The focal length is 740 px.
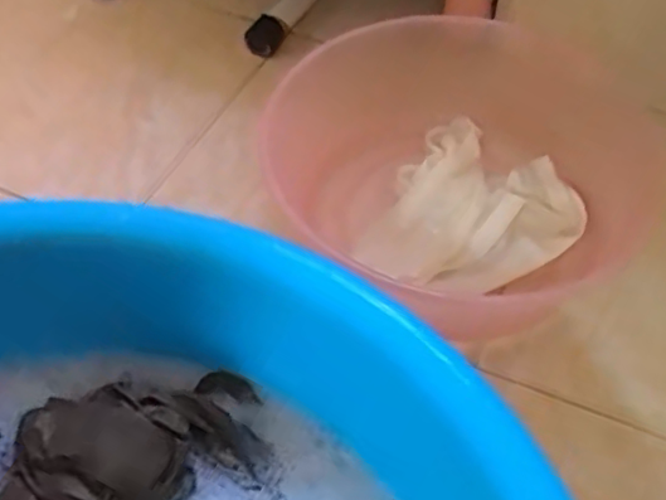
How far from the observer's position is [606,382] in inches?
20.49

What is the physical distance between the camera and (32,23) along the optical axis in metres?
0.78

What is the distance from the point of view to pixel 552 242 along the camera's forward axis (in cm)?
56.8

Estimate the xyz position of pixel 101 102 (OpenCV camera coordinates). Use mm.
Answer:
(-211, -135, 696)

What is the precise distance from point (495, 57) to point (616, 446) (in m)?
0.34

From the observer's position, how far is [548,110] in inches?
25.78

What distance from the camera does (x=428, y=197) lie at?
588 mm

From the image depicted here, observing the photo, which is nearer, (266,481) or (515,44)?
(266,481)

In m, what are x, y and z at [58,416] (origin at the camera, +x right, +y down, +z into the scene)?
(-0.136, 0.083, 0.386)

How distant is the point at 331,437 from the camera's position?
405 mm

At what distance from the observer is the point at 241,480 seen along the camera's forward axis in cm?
39.5

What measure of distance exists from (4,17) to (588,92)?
1.928 ft

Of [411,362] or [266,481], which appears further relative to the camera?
[266,481]

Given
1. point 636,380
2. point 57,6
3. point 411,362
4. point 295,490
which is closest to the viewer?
point 411,362

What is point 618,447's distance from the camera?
48.8 cm

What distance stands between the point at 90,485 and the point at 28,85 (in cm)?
46.6

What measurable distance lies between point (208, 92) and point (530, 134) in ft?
0.99

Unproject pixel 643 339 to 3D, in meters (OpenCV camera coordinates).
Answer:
(0.233, 0.067, 0.538)

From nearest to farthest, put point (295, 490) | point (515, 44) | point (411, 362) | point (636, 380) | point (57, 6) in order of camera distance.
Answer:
point (411, 362), point (295, 490), point (636, 380), point (515, 44), point (57, 6)

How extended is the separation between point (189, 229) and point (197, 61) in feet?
1.33

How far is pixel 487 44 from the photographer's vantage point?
0.63 meters

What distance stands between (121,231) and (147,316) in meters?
0.05

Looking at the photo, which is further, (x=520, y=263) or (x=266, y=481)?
(x=520, y=263)
